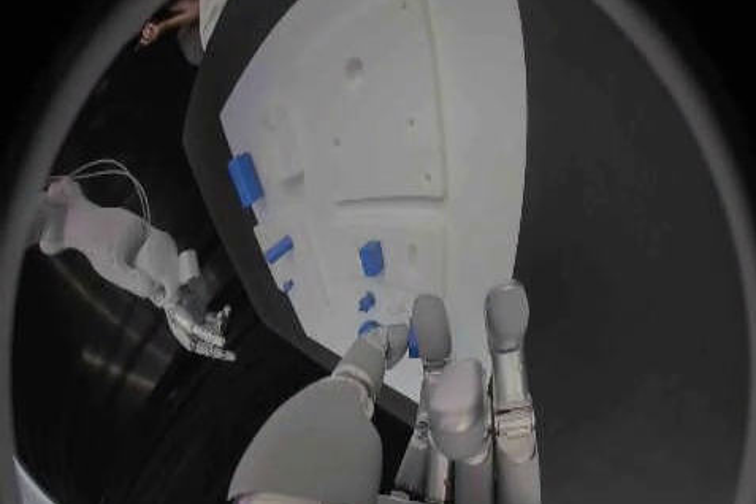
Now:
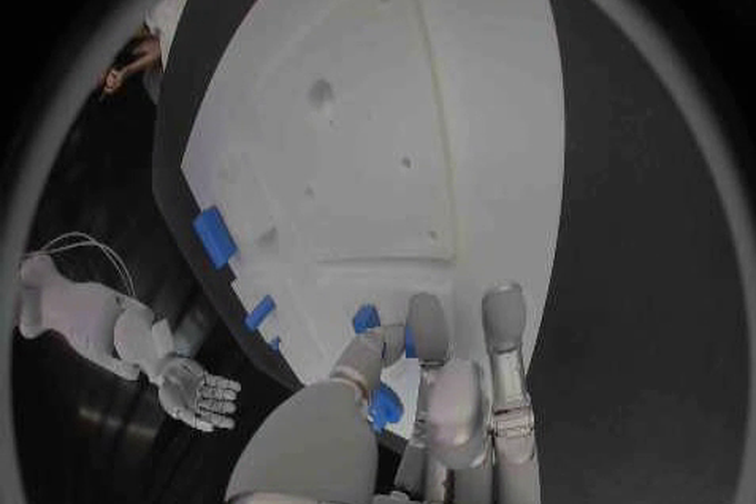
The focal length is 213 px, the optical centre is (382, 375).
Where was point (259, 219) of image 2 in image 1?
[289, 162]
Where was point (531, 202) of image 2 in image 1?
[504, 155]
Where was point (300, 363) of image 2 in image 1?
[308, 309]
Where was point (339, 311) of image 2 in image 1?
[350, 249]
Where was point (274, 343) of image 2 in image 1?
[286, 287]
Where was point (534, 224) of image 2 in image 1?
[507, 172]
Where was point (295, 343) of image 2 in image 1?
[306, 286]
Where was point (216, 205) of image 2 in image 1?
[249, 152]
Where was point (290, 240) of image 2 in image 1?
[314, 183]
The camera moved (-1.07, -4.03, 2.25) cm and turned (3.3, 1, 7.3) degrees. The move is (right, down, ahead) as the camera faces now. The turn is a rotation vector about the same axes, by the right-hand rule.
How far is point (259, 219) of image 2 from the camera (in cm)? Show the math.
Match in image 1: (289, 162)
Lens distortion: too large to triangulate
Depth by eye ≈ 14.4 cm
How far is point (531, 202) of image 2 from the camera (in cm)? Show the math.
Match in image 1: (504, 155)
Lens distortion: too large to triangulate
Depth by eye ≈ 6.6 cm
